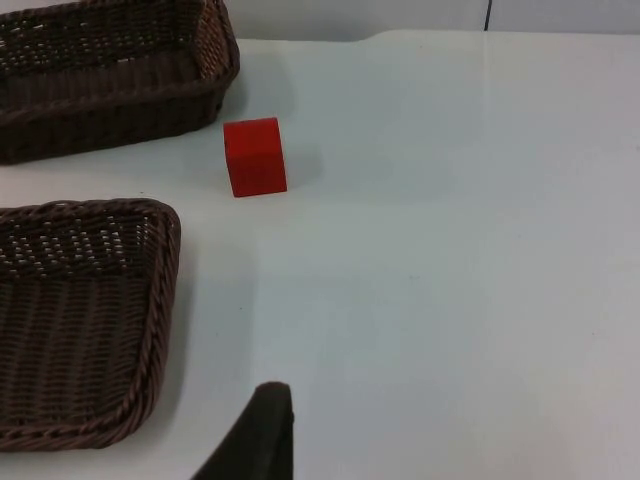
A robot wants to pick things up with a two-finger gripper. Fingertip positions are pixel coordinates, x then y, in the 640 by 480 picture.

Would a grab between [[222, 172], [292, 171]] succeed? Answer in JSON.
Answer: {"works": true}

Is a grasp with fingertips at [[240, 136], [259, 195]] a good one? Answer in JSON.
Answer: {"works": true}

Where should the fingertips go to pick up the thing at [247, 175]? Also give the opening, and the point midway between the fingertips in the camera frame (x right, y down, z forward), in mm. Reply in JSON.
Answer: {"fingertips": [[217, 167], [294, 158]], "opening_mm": 71, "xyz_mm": [-57, -86, 560]}

